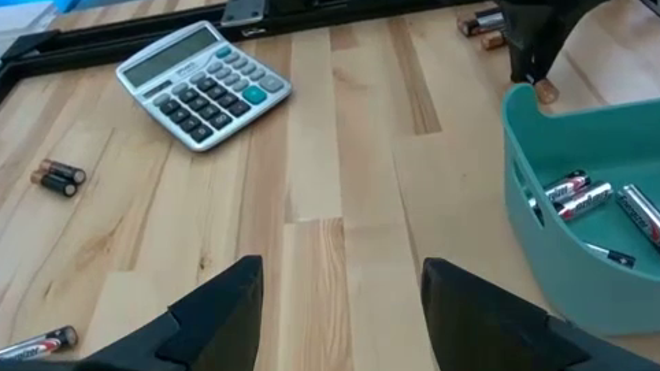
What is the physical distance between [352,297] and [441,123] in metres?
0.182

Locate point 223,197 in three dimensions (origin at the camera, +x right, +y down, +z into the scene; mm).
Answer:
(-87, 10, 359)

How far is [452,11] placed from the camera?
20.64 inches

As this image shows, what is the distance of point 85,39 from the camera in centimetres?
58.9

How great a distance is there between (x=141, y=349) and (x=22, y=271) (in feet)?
1.140

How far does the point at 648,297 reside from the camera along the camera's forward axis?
0.191 m

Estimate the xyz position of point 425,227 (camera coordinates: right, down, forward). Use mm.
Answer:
(66, 30, 312)

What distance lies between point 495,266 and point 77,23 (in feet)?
2.233

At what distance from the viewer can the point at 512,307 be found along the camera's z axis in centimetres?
7.7

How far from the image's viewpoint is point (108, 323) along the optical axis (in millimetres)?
288

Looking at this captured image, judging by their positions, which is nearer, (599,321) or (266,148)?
(599,321)

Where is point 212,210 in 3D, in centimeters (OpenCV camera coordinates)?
(-9.4, 2.0, 35.0)

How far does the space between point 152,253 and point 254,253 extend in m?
0.081

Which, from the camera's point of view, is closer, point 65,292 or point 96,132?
point 65,292

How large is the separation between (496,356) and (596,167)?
11.50 inches

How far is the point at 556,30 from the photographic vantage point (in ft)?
1.164

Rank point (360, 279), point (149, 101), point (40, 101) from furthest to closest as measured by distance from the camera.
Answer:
1. point (40, 101)
2. point (149, 101)
3. point (360, 279)

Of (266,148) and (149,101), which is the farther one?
(149,101)

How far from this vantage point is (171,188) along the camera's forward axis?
0.375 meters

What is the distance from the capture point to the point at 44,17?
2.293 m

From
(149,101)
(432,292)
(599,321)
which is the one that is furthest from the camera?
(149,101)

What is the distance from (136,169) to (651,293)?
1.254 feet

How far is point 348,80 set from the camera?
0.454 m
